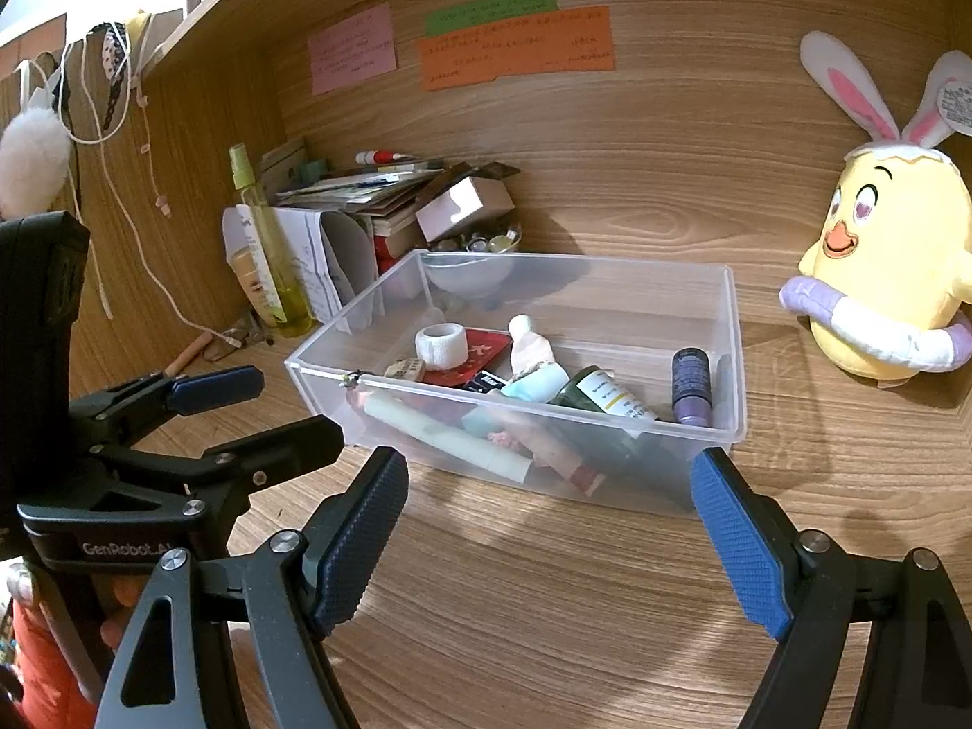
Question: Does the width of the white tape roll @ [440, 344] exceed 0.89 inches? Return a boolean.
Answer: True

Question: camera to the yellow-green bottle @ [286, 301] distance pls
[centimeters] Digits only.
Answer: 39.9

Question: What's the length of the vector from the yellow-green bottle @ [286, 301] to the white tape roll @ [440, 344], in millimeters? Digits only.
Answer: 232

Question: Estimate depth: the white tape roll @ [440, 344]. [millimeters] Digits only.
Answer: 301

